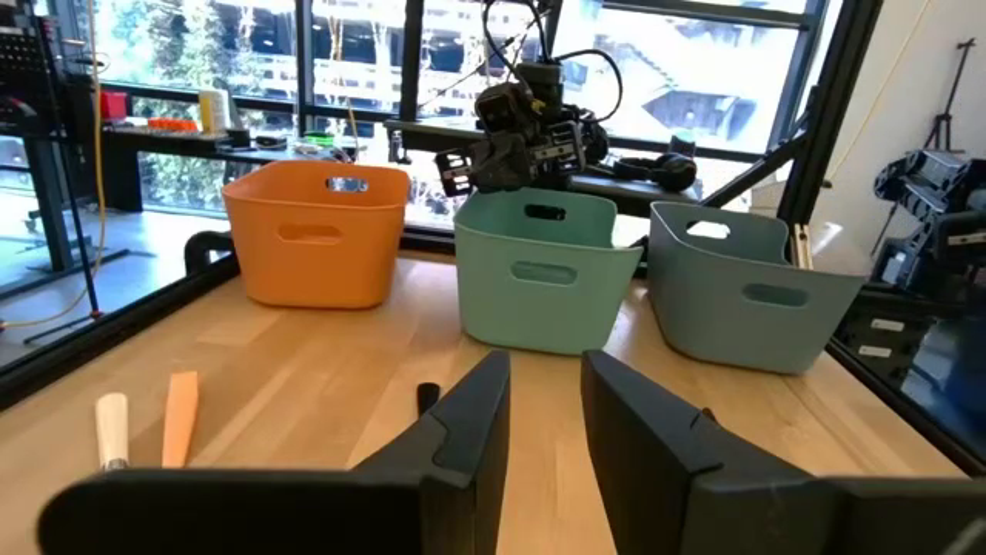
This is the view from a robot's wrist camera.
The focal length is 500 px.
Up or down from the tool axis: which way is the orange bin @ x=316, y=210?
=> down
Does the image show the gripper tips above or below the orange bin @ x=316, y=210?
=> below
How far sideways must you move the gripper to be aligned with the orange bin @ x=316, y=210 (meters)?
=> 0.193 left
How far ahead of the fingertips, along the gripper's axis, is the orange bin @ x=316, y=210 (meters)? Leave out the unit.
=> 0.396
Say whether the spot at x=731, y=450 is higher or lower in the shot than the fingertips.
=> lower
